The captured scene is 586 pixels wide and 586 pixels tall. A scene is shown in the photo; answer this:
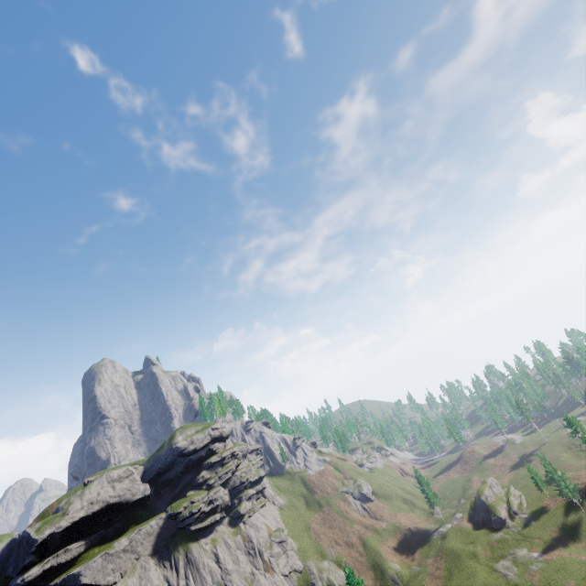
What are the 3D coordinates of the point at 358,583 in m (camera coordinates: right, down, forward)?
(7.08, 31.42, 31.67)

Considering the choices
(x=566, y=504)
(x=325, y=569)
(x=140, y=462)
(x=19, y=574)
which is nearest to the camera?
(x=19, y=574)

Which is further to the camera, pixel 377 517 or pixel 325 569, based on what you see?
pixel 377 517

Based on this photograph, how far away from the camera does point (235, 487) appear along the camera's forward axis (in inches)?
2943

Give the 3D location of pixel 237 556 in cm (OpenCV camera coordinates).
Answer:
(-1201, 5705, 6350)

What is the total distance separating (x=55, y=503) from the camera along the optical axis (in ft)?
218

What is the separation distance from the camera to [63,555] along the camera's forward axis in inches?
2162

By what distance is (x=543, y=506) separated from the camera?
198 ft

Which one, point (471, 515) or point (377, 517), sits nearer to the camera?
point (471, 515)

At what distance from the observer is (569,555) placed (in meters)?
47.6

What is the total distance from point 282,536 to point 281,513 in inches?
362

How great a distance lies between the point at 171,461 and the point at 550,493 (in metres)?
85.1

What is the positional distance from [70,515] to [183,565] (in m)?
24.4

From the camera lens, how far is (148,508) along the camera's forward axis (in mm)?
69500

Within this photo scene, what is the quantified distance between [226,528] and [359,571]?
101 feet

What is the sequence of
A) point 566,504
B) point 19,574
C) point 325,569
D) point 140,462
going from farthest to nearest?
point 140,462 > point 325,569 > point 566,504 > point 19,574

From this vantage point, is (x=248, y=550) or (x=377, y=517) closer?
(x=248, y=550)

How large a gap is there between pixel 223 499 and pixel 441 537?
166 feet

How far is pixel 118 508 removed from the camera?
61875 mm

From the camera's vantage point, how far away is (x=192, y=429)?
253 feet

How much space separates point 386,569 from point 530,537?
95.4 ft

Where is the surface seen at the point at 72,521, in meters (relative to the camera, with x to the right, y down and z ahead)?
(-42.67, 44.27, 56.78)

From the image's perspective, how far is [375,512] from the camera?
260 feet
